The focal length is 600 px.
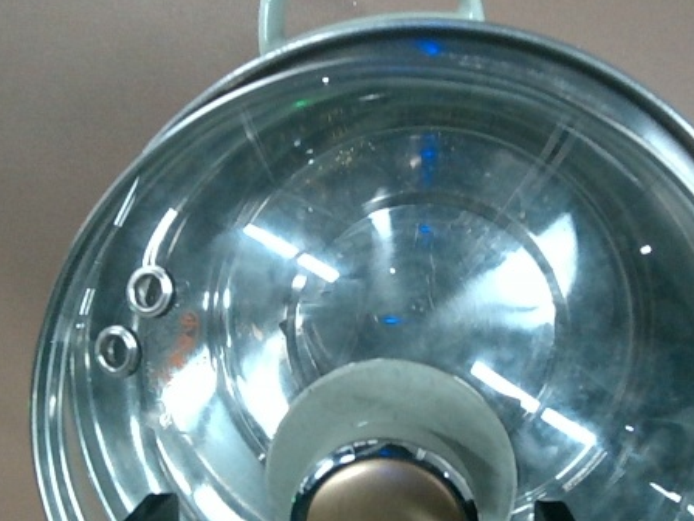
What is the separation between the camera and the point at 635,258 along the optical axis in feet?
0.633

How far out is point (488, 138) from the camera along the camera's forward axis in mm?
195

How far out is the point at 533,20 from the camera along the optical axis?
293 mm

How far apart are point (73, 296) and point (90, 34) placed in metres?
0.189

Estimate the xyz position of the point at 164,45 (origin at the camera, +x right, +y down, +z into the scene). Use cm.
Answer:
(-9.2, -10.9, 32.4)

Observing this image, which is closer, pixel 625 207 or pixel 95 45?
pixel 625 207

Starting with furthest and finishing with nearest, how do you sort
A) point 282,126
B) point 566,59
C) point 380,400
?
point 282,126, point 566,59, point 380,400

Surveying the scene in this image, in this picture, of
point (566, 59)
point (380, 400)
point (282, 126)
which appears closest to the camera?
point (380, 400)

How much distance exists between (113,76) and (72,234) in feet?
0.289

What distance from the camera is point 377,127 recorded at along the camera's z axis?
7.79 inches

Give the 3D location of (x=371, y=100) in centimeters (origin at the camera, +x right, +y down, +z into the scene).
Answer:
(0.8, -4.9, 18.9)

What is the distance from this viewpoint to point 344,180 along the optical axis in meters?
0.209

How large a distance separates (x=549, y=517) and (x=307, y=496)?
5.6cm

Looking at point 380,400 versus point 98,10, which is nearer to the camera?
point 380,400

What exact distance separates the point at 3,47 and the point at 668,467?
37.0 cm

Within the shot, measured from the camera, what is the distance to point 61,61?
13.12 inches

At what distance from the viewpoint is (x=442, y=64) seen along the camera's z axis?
0.177 meters

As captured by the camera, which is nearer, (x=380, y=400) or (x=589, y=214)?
(x=380, y=400)

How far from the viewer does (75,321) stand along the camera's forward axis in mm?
200

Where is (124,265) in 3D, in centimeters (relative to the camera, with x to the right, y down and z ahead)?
(-7.2, 0.2, 20.2)

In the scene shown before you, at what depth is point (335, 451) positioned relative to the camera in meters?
0.131

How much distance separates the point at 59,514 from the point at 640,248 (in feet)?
0.687

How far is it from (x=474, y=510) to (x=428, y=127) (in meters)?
0.121
